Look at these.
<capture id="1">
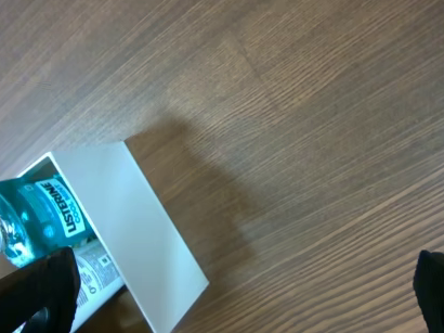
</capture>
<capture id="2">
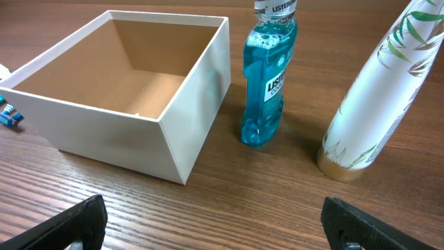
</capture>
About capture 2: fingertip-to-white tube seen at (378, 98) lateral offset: 113 mm right
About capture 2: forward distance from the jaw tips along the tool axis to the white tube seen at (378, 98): 82 mm
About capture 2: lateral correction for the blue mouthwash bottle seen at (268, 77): right
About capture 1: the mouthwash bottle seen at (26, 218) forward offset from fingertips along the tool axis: 147 mm
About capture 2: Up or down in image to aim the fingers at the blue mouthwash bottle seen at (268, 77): up
